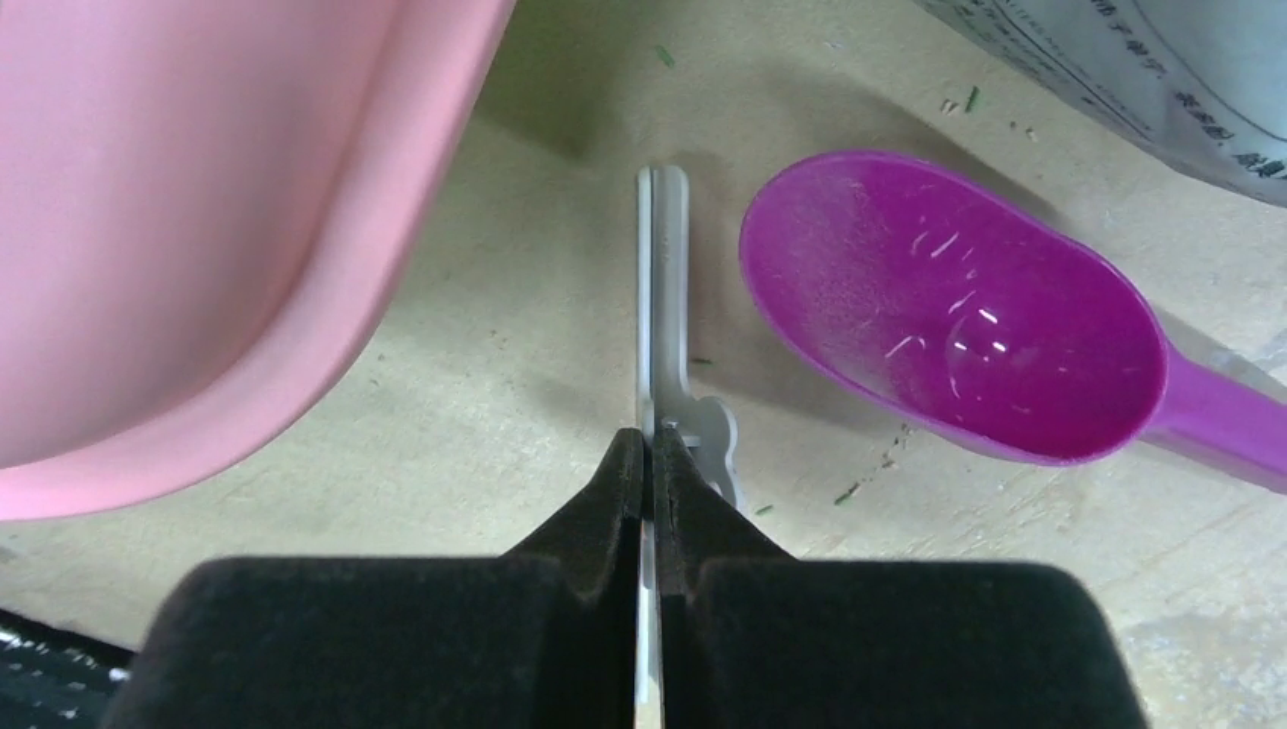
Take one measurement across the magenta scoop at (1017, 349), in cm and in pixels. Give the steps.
Physical span ≈ 6.2 cm
Edge pixels: (968, 447), (1073, 240)
Apparent span = √((1073 − 968)² + (447 − 240)²) = 232 px
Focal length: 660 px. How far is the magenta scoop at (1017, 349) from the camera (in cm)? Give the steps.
Depth = focal length × physical span ÷ apparent span = 660 × 6.2 ÷ 232 = 17.6 cm
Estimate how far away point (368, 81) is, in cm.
8.8
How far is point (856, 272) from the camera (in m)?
0.18
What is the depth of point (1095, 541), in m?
0.23
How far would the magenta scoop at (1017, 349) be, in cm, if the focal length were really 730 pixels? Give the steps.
Depth = focal length × physical span ÷ apparent span = 730 × 6.2 ÷ 232 = 19.5 cm
